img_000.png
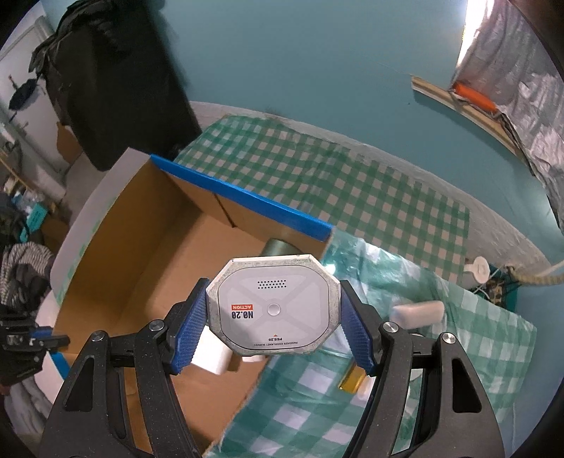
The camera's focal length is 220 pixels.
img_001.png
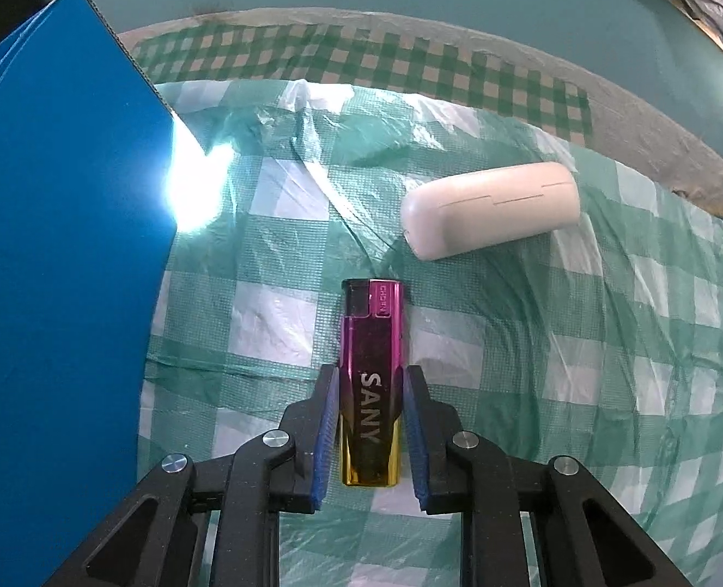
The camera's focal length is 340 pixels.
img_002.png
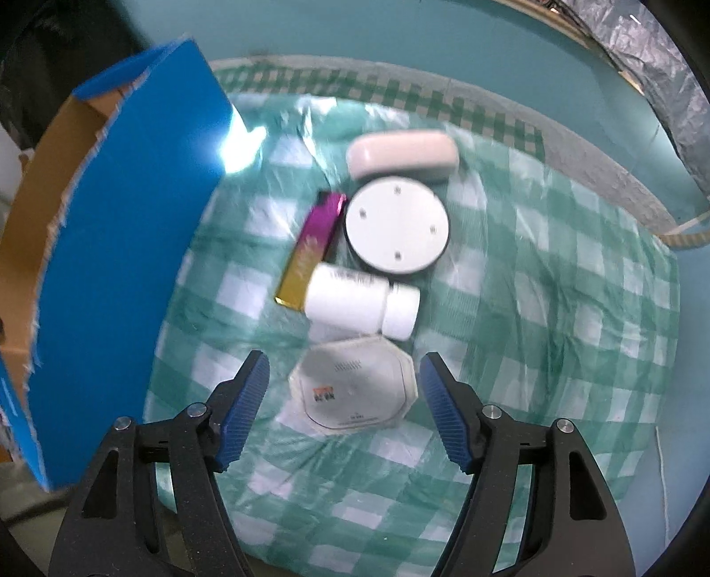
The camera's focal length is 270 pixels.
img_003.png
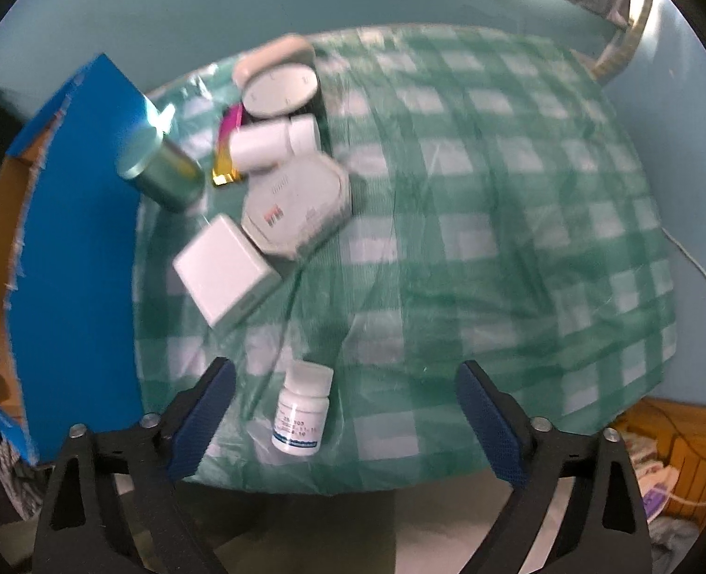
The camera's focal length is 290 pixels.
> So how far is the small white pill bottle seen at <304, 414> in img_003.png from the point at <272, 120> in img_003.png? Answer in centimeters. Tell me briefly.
~18.3cm
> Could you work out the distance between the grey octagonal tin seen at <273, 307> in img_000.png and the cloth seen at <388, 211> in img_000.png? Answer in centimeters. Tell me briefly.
66.3cm or so.
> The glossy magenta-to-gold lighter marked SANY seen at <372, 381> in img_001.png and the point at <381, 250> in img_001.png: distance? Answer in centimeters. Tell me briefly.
I'd say 5.3cm.
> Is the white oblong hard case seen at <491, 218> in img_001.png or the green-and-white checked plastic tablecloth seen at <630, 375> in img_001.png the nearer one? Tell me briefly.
Looks like the white oblong hard case.
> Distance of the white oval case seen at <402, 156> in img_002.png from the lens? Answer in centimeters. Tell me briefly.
About 14.7cm.
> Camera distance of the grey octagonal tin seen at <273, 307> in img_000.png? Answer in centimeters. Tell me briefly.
Approximately 9.9cm.
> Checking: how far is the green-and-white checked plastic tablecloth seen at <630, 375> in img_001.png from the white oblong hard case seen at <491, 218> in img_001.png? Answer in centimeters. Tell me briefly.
Around 11.3cm, point to point.
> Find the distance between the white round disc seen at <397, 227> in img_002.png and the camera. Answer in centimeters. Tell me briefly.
Looks like 14.4cm.
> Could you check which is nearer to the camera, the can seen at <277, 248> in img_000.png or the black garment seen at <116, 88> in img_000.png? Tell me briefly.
It looks like the can is nearer.
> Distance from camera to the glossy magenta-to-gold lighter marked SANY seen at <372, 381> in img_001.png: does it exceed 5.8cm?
yes
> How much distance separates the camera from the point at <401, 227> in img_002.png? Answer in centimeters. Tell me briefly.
Depth: 14.3cm.
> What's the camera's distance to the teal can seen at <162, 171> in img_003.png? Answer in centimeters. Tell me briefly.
Estimated at 14.5cm.
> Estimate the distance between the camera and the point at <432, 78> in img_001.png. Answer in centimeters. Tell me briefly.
52.7cm from the camera.
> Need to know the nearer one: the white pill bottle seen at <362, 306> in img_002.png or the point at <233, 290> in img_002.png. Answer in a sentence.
The white pill bottle seen at <362, 306> in img_002.png is the nearer one.
